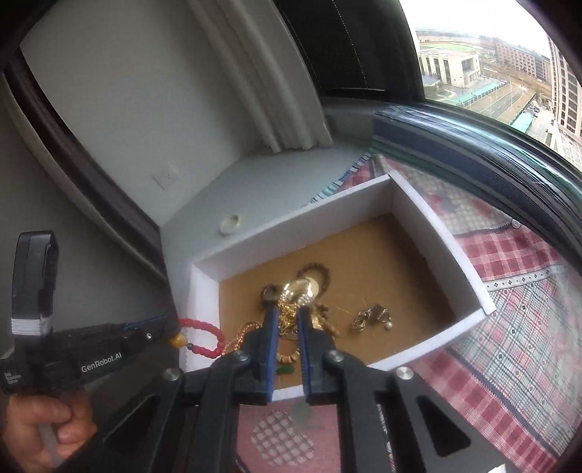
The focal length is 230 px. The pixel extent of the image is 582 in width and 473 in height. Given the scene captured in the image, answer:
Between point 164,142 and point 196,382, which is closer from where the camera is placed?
point 196,382

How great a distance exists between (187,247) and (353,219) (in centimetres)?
53.3

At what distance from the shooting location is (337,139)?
2.441 feet

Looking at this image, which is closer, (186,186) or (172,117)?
(172,117)

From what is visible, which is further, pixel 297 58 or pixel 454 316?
pixel 297 58

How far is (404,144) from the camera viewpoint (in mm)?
513

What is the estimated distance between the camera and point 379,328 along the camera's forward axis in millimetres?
322

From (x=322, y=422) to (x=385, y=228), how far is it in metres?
0.38

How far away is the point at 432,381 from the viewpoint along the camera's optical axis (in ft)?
0.76

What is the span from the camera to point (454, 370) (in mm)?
226

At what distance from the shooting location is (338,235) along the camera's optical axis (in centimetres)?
47.0

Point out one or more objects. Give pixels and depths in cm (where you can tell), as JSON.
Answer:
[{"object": "box", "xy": [437, 240], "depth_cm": 28.9}, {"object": "gold chain necklace", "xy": [299, 290]}]

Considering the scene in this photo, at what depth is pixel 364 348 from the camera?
0.31m

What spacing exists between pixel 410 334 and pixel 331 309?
0.15 m

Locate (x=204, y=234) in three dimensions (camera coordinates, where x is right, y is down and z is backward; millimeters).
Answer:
(-280, -8, -693)

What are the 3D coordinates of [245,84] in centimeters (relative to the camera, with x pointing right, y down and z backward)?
(-15.4, -52.9, -63.7)

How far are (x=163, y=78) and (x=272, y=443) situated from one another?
111.3 centimetres

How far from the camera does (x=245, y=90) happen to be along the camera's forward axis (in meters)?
0.66
